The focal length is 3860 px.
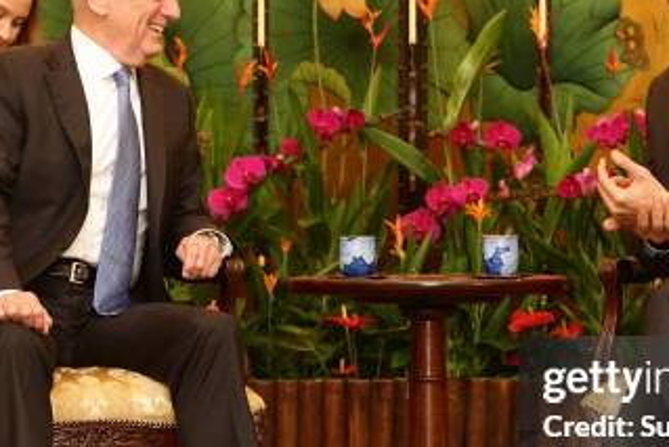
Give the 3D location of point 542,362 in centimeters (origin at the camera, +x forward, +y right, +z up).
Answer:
(1011, 54, -36)

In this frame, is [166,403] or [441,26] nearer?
[166,403]

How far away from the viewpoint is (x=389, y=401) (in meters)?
10.1

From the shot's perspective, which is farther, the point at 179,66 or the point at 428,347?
the point at 179,66

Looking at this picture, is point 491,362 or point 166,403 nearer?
point 166,403

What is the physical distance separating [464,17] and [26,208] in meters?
4.19

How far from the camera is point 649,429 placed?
7562mm

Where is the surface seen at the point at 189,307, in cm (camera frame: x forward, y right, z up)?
(790, -30, -17)

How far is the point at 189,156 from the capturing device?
846 cm

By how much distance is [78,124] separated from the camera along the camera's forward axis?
8.05 m

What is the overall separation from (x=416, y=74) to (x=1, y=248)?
4.39 metres

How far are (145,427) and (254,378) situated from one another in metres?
2.45

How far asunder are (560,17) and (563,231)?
5.86 feet

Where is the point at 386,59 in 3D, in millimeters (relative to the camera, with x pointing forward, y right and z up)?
(12020, 163, 510)

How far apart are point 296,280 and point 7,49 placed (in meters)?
0.82

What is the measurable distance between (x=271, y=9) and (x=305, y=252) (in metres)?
1.77

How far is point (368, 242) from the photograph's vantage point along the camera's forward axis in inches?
339

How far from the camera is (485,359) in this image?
10343 millimetres

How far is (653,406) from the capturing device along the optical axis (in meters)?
7.56

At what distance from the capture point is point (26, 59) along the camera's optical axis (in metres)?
8.13

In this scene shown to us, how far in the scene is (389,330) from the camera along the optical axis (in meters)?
10.3
